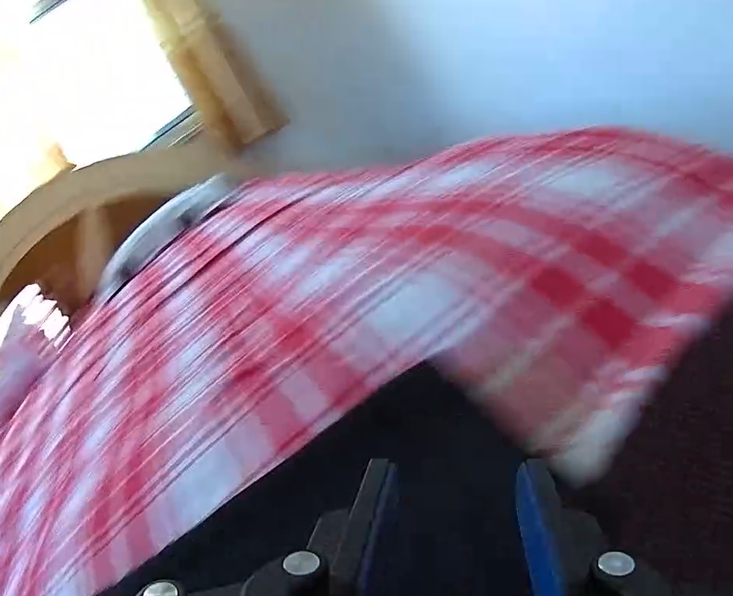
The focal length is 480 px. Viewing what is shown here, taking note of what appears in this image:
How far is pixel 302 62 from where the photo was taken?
192.6 centimetres

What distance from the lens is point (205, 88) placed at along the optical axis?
172.3 centimetres

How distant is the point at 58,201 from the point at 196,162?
594mm

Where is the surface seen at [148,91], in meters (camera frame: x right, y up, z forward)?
(-0.958, 0.884, 1.750)

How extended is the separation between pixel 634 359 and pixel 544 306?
0.061m

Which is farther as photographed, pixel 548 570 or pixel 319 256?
pixel 319 256

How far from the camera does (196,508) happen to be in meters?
0.249

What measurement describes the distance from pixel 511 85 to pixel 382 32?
61.4cm

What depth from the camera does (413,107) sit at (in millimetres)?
1839

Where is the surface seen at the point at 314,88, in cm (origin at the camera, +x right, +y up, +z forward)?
(-26.0, 93.1, 197.7)

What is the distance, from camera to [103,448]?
0.489 metres

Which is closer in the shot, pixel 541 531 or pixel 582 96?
pixel 541 531

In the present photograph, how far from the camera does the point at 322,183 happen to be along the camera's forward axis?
1.099 meters

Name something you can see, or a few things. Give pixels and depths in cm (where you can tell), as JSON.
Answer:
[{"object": "sheet", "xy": [371, 279], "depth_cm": 36.6}, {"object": "pants", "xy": [234, 540]}]

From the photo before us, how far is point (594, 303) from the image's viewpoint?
0.762ft

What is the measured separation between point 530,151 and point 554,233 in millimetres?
193

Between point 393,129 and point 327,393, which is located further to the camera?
point 393,129

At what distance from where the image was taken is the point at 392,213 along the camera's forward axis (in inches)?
20.28
